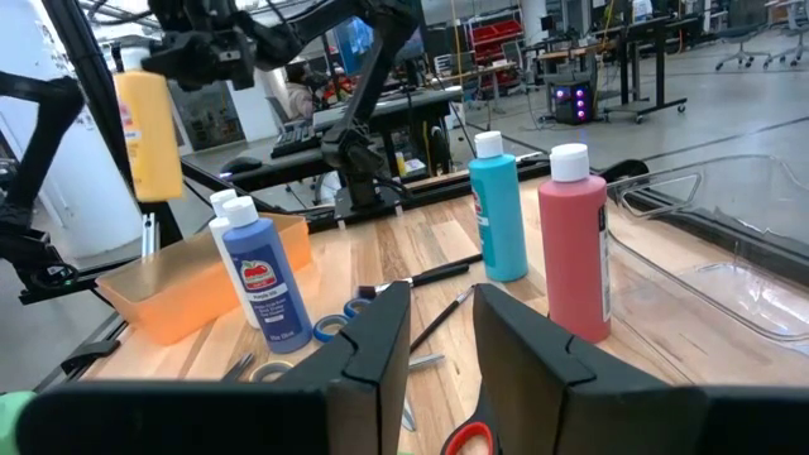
the white cap @ (x=569, y=153) breadth (metres): 0.026
Euclidean the pink bottle @ (x=574, y=191)–the white cap @ (x=569, y=153) (metres): 0.028
